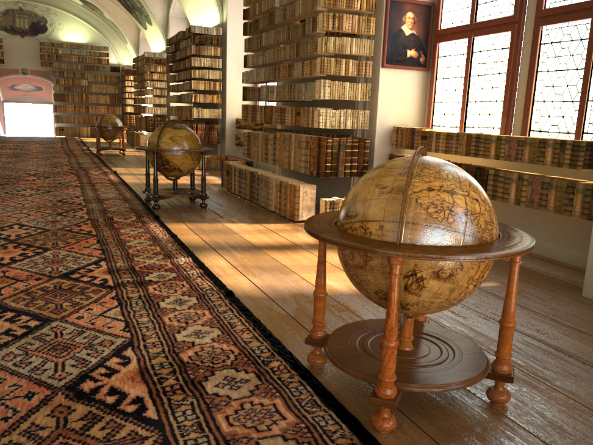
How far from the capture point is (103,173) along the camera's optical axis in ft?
43.1

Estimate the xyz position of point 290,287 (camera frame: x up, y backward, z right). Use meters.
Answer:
(-0.61, -5.07, -0.05)

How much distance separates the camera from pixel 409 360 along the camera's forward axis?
3.10 meters

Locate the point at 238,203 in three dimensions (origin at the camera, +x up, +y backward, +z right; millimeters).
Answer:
(338, -9711, -1046)

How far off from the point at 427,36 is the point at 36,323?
6912mm

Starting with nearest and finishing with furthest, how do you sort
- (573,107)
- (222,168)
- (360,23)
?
(573,107) → (360,23) → (222,168)

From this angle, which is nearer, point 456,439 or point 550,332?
point 456,439

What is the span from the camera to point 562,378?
3454 millimetres

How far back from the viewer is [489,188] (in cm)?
656

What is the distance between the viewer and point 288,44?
9.52 metres

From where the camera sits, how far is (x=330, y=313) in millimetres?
4449

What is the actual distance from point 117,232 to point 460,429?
5282mm

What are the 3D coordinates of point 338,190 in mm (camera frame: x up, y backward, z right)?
(543, -9300, 728)

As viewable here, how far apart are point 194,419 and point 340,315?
187cm

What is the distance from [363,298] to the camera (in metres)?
4.87

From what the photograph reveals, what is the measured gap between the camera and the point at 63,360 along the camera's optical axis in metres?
3.39

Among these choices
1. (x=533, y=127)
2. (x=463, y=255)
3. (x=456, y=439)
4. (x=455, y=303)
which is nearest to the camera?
(x=463, y=255)

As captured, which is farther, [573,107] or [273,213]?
[273,213]

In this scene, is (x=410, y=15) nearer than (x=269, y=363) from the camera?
No

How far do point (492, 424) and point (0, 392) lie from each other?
8.87 ft

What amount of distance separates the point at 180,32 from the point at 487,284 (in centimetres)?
1317

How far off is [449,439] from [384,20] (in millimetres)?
6693

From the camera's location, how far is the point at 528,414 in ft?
9.90
